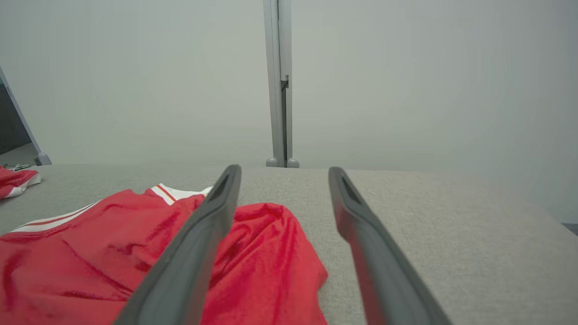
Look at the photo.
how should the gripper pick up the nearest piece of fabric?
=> Pinch a raised fold or an edge gently, then lift slowly so the fabric doesn't slip or snag.
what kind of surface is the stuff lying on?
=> A flat, light grey surface with a fine speckled or textured look.
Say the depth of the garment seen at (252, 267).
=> Roughly 206 millimeters.
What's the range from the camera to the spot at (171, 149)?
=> Roughly 772 millimeters.
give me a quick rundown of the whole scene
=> Two grey gripper fingers reach in from the bottom over a grey tabletop. A crumpled red cloth with white striped trim lies at the lower left, and a bit more red and white fabric shows at the far left edge. Behind the table are plain pale panels with a metal upright between them.
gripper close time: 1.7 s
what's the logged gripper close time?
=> 1.7 s
